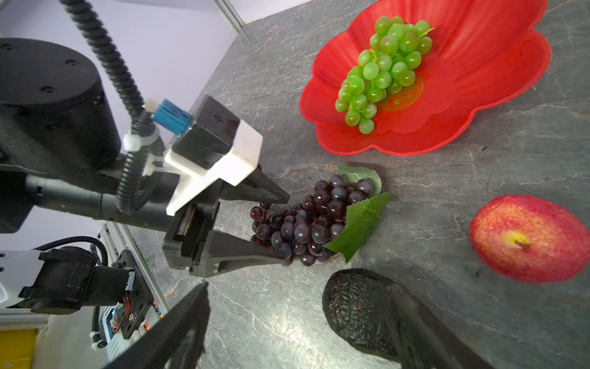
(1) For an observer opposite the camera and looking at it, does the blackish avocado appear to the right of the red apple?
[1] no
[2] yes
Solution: 2
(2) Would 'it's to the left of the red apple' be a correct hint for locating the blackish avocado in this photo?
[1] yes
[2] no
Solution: 1
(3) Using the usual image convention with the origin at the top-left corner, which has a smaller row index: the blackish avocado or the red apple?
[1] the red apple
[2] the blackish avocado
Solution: 1
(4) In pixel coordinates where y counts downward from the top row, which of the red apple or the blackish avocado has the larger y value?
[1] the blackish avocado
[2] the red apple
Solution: 1
